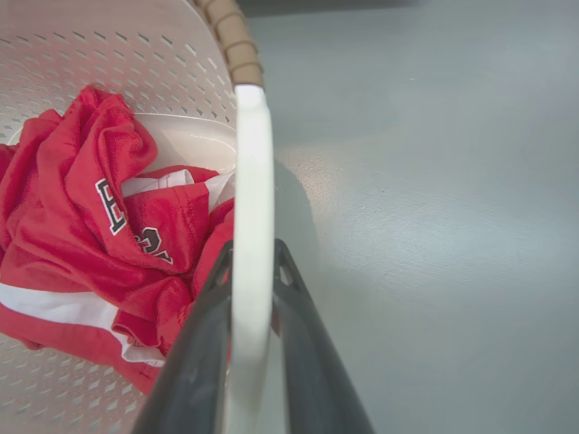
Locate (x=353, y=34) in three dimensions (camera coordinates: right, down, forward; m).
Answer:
(0.046, -0.135, 0.233)

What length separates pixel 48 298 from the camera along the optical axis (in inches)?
5.99

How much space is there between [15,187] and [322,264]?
20.1cm

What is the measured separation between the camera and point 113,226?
13.5cm

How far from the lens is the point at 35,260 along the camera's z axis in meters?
0.145

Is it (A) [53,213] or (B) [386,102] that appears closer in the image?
(A) [53,213]

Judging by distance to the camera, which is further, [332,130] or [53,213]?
[332,130]

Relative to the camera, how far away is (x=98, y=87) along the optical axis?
18.9cm

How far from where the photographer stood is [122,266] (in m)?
0.140

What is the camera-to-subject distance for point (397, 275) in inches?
8.37

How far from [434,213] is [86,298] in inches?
8.94

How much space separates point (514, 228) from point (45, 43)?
309 millimetres

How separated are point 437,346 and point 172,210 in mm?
193

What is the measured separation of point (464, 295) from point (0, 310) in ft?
0.968

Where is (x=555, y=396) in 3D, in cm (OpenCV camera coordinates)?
(17.2, 11.6, 18.8)

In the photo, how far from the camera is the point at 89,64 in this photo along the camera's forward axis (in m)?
0.175

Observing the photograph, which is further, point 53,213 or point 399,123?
point 399,123

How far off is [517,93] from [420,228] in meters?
0.109

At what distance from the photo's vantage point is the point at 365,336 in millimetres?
210

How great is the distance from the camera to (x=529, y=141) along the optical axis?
20.9 centimetres

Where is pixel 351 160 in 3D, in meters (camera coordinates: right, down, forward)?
(0.045, -0.041, 0.225)
